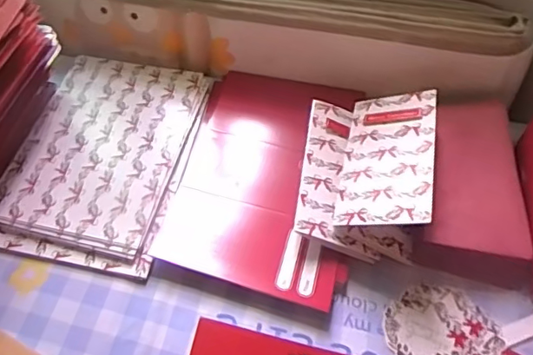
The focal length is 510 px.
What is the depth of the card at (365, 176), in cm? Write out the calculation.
Endpoints: (370, 98), (370, 262)
Real size ≈ 16.6 cm
Apparent size = 262 - 98 = 164 px
Depth = focal length · real size / apparent size = 510 · 16.6 / 164 = 51.6 cm
